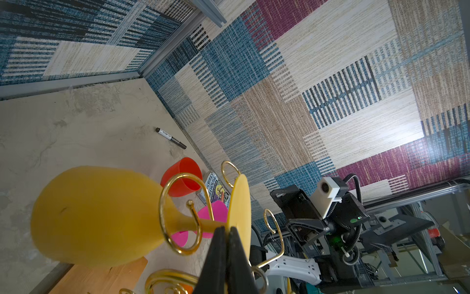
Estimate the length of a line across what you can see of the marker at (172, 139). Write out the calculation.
Real size ≈ 14.0 cm
Edge pixels: (155, 128), (185, 148)
Size in the image = √((185 − 155)² + (148 − 128)²) = 36 px
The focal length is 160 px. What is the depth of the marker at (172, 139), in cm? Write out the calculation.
Distance = focal length × real size ÷ size in the image = 160 × 14.0 ÷ 36 = 62.2 cm
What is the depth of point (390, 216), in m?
0.75
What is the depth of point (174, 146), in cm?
66.0
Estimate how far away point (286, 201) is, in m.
0.42
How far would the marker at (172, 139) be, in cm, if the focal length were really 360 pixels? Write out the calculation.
Distance = focal length × real size ÷ size in the image = 360 × 14.0 ÷ 36 = 140.0 cm
